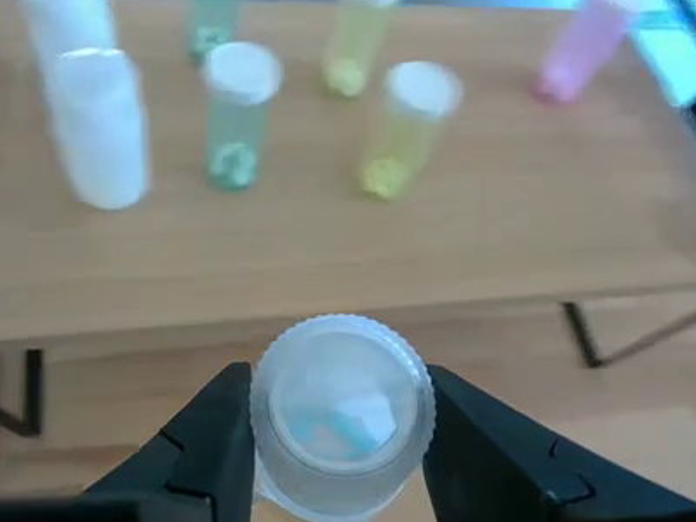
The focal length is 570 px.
<question>If the camera wanted to lean toward the white ribbed cap @ [240, 72], which way would it lean, left or right?
Options: right | left</question>
<answer>left</answer>
<question>From the camera's view, does putting your hand on the left side of the white ribbed cap @ [240, 72] and pushing move the white ribbed cap @ [240, 72] toward the white bottle @ [94, 100]?
Options: yes | no</question>
<answer>no</answer>
